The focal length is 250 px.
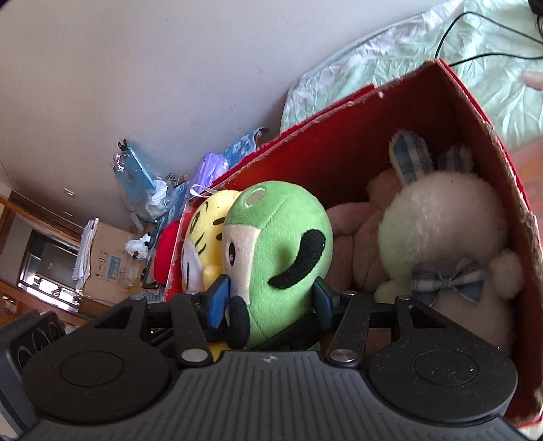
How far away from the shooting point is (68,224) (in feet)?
5.914

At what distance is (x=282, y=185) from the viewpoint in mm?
136

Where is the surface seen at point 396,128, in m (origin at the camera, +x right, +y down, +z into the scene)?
(0.090, -0.067, 0.159)

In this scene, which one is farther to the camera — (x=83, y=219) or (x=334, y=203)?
(x=83, y=219)

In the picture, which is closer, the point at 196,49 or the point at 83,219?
the point at 196,49

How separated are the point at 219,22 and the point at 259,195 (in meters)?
0.495

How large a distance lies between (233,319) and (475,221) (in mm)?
125

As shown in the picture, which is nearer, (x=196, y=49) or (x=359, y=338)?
(x=359, y=338)

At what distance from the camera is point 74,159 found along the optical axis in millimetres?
923

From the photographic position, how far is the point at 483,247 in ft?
0.282

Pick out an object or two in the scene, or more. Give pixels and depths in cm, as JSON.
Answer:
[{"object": "red cardboard box", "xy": [373, 135], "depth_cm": 17.0}, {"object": "green plush", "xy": [281, 231], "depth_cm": 12.3}, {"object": "brown plush", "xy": [349, 217], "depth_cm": 18.1}, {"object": "yellow tiger plush", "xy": [207, 221], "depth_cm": 20.0}, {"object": "white rabbit plush", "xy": [441, 221], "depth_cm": 10.1}, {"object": "cardboard carton", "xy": [112, 261], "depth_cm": 99.6}]

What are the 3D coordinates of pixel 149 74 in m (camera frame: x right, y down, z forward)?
(-0.322, -0.388, 0.532)

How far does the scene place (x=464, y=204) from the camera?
0.093 metres

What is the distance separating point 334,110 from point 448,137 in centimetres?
9.3

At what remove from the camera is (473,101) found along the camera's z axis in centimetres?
8.4

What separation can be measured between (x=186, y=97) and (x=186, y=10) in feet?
0.858

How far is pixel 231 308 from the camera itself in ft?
0.392

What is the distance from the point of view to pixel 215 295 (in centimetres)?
10.7
